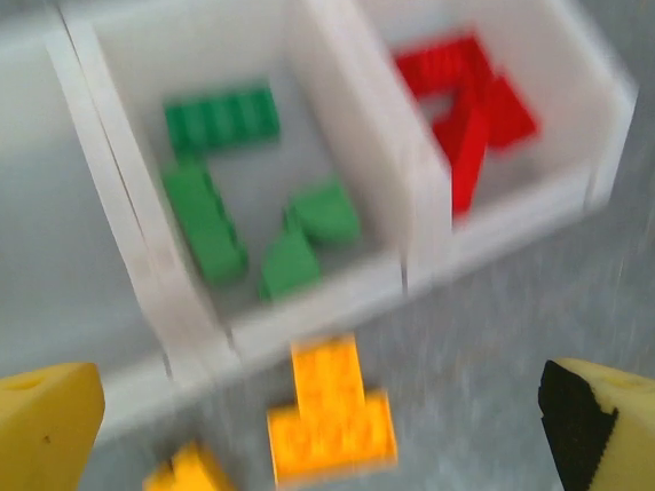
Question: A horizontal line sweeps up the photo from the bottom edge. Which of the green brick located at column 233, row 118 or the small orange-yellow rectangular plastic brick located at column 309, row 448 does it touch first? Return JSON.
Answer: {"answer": "the small orange-yellow rectangular plastic brick"}

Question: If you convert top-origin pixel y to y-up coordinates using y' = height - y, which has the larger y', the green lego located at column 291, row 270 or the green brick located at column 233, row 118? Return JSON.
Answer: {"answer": "the green brick"}

